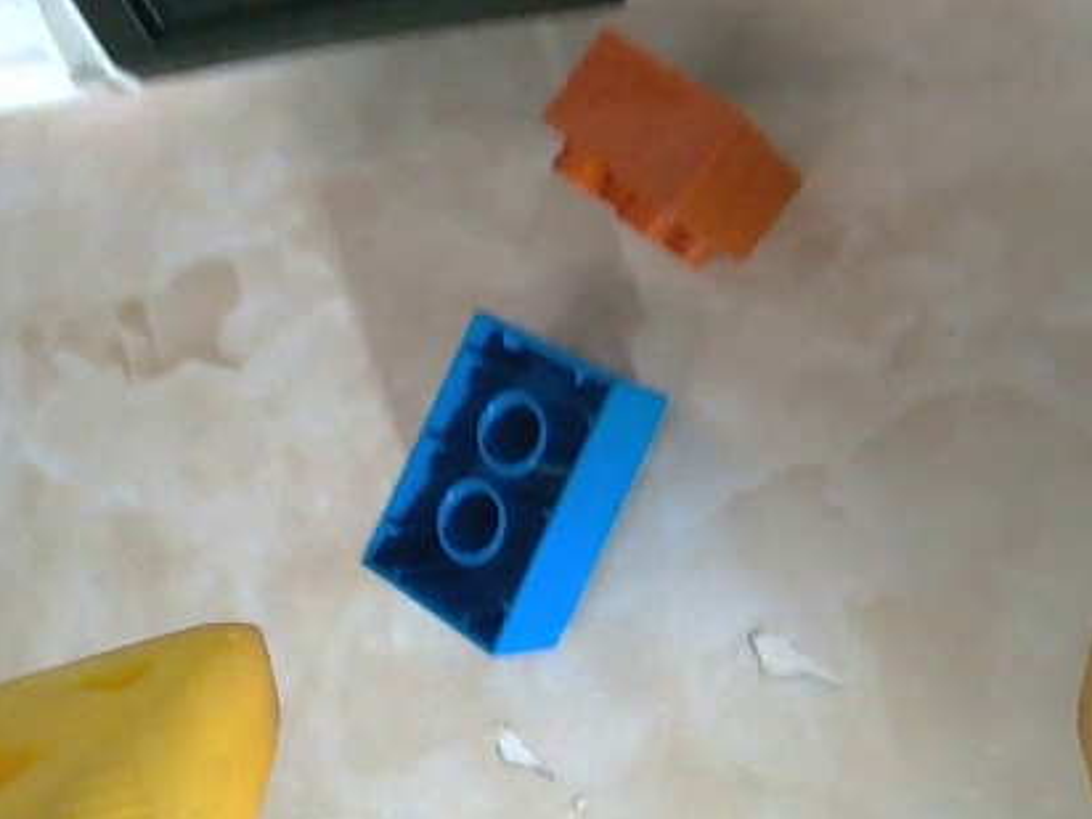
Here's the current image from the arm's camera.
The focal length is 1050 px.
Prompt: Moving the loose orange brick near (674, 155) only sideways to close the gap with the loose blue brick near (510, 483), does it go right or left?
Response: left

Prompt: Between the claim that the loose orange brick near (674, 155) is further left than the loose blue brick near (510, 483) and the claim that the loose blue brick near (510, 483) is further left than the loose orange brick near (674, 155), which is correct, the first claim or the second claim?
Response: the second claim

